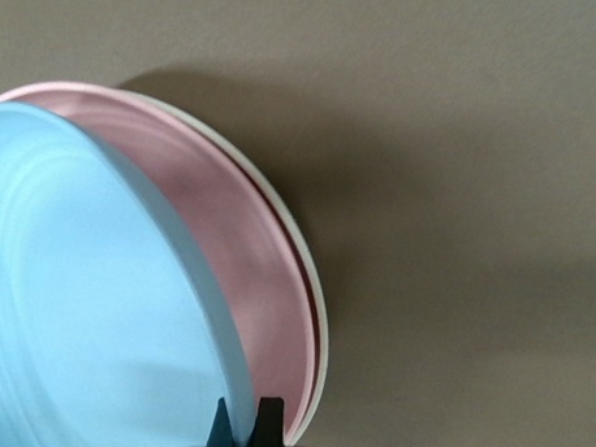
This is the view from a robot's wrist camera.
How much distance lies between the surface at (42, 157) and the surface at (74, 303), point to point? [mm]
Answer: 61
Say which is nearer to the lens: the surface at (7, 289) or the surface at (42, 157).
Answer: surface at (42, 157)
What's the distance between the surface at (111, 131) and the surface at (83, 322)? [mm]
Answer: 79
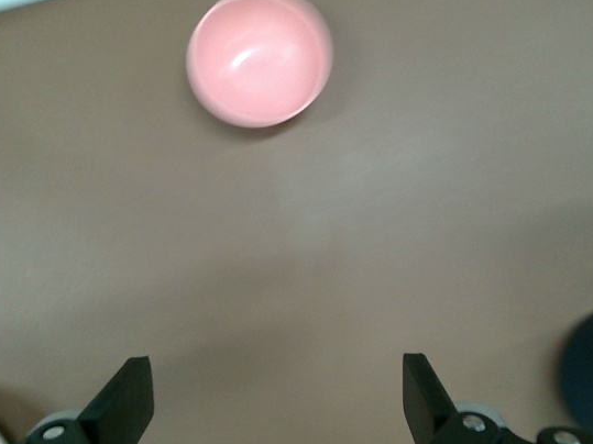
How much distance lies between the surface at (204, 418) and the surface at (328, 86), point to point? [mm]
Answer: 384
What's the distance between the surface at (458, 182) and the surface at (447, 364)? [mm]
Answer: 198
